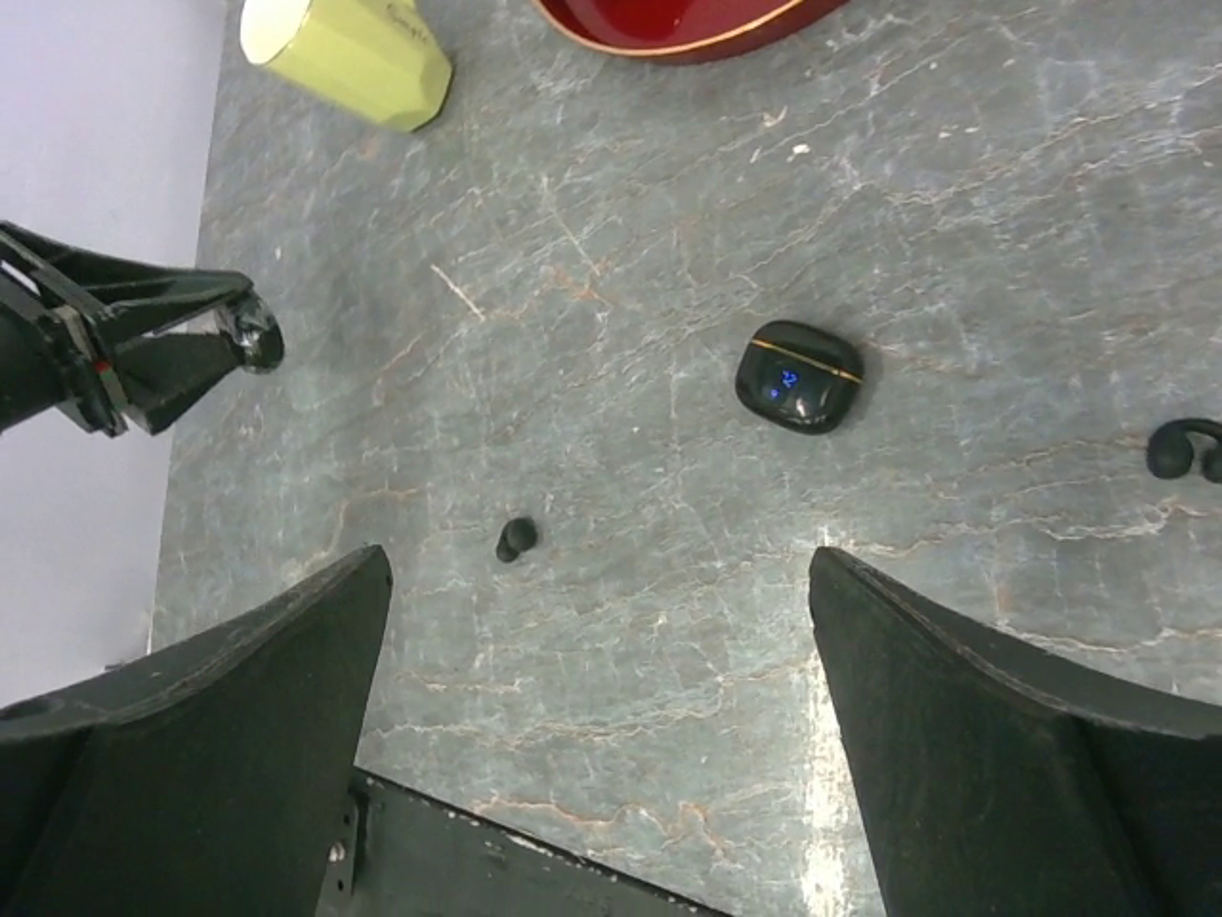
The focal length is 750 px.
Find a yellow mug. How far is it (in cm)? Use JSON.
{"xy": [367, 56], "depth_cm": 44.8}
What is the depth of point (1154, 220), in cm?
26.6
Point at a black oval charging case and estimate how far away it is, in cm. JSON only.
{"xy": [799, 373], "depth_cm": 31.4}
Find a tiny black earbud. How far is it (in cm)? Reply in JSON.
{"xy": [1169, 449], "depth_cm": 24.8}
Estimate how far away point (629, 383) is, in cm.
39.3
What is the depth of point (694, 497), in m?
0.36
